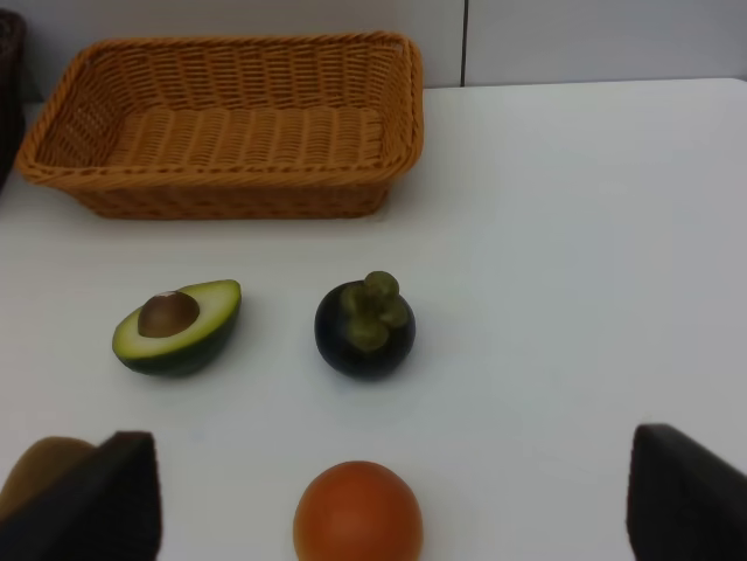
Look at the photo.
Prompt: How far off is the orange-yellow round fruit at (356, 513) from the hand's fingertips? Give it in inches.
Response: 8.9 in.

